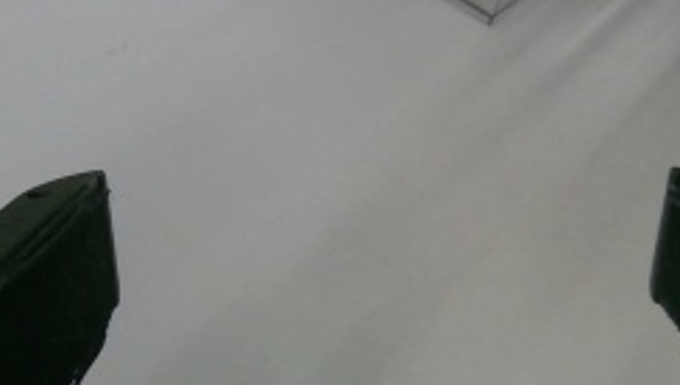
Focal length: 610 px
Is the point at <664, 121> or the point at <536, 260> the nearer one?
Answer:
Between the point at <536, 260> and the point at <664, 121>, the nearer to the camera turns out to be the point at <536, 260>.
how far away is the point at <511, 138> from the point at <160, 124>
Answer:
Measured in 3D, the distance from the point at <160, 124> to the point at <511, 138> is 0.141 metres.
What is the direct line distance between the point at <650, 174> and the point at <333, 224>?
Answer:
The distance separating the point at <650, 174> and the point at <333, 224> is roughly 0.129 metres.
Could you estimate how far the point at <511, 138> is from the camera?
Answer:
The point at <511, 138> has a depth from the camera of 0.248 metres.
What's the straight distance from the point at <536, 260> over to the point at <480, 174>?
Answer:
The direct distance between the point at <536, 260> and the point at <480, 174> works out to 0.040 metres.
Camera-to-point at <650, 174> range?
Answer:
The distance from the camera to the point at <650, 174> is 0.242 metres.
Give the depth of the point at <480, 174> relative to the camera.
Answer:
In this image, the depth of the point at <480, 174> is roughly 0.236 metres.
